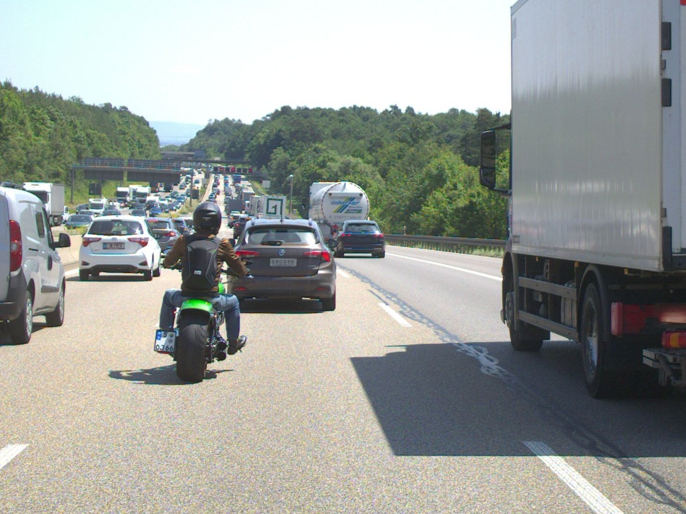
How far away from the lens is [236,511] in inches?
345

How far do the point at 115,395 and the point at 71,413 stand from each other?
1.31 metres

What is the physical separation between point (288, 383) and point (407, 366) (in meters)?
2.29

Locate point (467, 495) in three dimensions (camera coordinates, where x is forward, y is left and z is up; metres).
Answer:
(9.30, -0.70, -1.33)

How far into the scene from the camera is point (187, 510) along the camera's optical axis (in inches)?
341

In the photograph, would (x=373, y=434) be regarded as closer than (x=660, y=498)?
No

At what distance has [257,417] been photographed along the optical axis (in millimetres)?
12728

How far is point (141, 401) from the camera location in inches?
541

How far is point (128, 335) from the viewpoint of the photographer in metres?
21.1

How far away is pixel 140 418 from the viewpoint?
12624mm

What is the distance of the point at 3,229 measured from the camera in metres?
18.5

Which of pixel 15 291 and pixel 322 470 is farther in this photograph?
pixel 15 291

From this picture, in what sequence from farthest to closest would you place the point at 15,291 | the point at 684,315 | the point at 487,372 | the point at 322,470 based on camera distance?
the point at 15,291
the point at 487,372
the point at 684,315
the point at 322,470

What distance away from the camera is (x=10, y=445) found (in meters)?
11.1

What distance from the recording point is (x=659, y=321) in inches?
500

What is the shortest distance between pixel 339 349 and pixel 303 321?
5135mm

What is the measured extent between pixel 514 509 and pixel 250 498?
56.6 inches

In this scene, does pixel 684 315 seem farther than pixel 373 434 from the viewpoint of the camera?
Yes

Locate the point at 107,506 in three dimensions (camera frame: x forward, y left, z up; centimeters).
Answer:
(879, 125, -132)

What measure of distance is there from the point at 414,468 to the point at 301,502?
4.54 ft

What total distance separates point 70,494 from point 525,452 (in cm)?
327

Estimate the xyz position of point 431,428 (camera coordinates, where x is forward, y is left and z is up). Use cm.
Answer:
(1225, -65, -126)

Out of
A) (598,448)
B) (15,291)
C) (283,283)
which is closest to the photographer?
(598,448)
